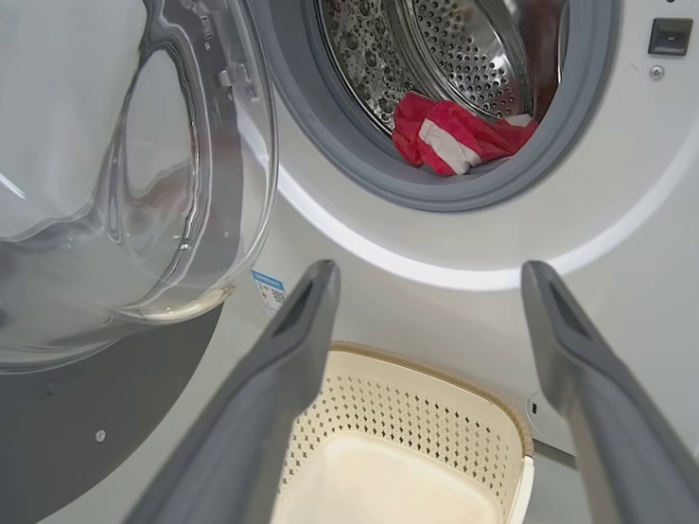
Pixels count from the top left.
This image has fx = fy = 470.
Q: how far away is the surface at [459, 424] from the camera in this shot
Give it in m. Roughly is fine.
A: 0.48 m.
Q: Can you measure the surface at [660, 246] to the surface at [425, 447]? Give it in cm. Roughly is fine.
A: 35 cm.
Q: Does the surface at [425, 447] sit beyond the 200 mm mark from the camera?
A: Yep.
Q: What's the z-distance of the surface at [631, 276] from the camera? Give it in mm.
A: 320 mm.
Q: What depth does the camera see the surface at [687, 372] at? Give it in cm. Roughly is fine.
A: 34 cm.
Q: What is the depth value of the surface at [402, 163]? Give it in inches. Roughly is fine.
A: 19 in.
